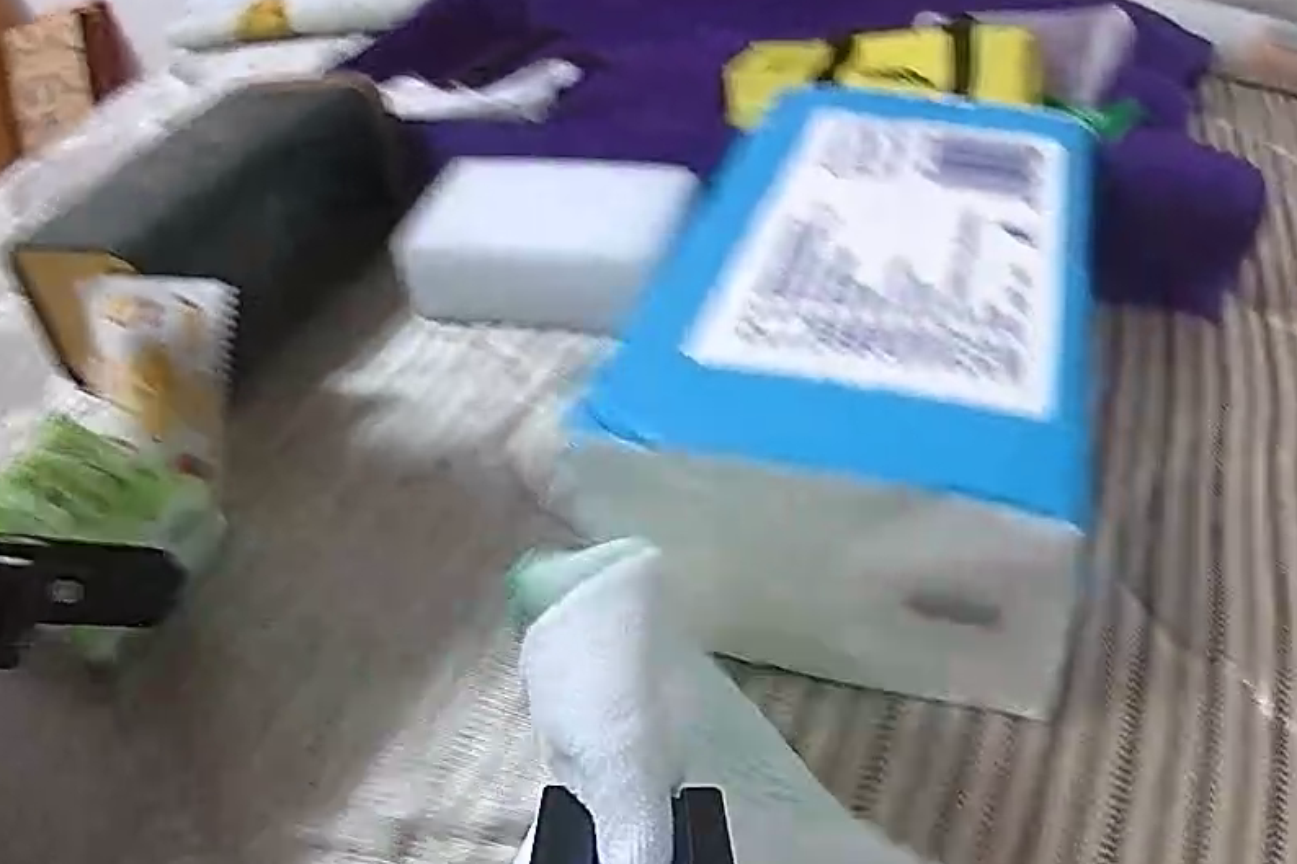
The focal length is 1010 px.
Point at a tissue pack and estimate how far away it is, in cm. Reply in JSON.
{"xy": [840, 412], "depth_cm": 16.0}
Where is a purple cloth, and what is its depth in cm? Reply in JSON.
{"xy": [650, 35], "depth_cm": 44.5}
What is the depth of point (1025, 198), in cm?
20.0
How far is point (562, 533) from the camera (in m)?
0.236
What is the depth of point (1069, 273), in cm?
18.1
